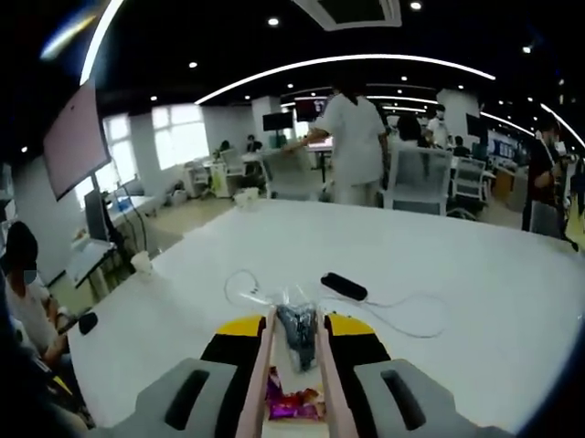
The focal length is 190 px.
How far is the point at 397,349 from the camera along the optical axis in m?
0.267

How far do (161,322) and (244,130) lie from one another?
6.576 m

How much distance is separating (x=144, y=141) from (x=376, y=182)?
4.945 meters

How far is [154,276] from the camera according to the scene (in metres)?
0.521

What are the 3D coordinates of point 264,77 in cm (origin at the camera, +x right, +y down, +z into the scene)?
(-78.8, -377.7, 379.2)

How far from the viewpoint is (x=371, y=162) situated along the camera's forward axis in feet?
3.823

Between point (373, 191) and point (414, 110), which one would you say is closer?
point (373, 191)

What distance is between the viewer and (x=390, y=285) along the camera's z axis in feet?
1.362

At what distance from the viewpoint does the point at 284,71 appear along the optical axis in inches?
140.59

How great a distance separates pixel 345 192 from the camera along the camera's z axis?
124.3 centimetres

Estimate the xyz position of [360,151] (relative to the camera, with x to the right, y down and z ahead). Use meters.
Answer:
(0.413, -0.480, 1.124)

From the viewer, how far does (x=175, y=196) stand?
396.2 cm

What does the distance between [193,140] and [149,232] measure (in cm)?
347.3

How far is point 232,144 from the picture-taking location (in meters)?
5.506

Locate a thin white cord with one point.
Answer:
(403, 315)

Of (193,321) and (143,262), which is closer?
(193,321)

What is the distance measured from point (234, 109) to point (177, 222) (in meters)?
4.335

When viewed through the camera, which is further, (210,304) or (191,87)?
(191,87)
